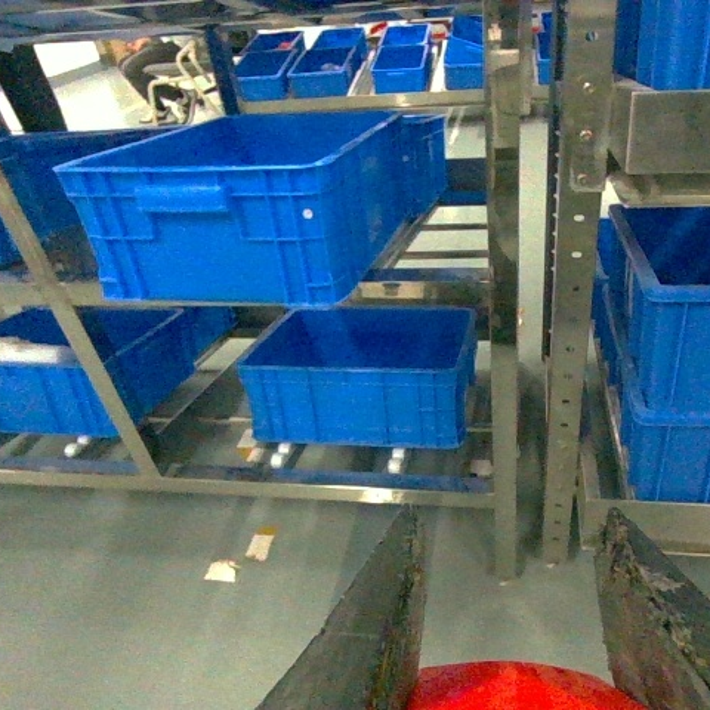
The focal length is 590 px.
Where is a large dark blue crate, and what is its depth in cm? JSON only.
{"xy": [343, 376], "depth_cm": 105.8}
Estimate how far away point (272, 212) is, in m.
0.636
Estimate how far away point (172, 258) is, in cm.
68.8
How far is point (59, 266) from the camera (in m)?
0.848
